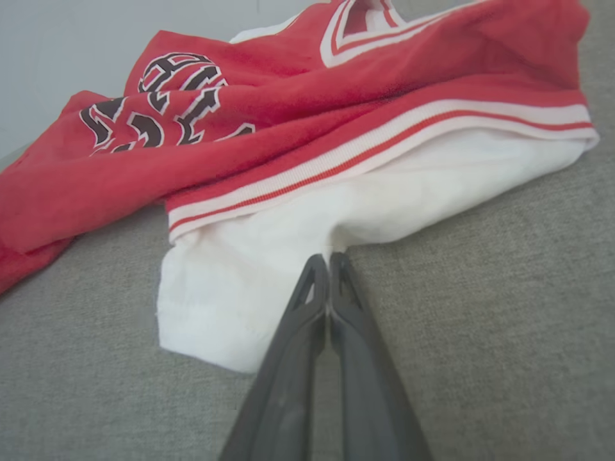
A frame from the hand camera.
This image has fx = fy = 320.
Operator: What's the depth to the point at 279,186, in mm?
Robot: Looks like 138 millimetres.
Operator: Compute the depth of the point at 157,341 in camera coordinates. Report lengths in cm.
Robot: Estimated at 12.9 centimetres.
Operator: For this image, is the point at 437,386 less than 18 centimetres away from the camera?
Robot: Yes.
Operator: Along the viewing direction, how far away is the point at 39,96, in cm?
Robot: Depth: 62.1 centimetres.
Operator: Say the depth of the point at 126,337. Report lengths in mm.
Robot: Roughly 136 millimetres from the viewpoint.
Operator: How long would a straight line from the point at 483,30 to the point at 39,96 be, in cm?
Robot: I get 77.0 centimetres.
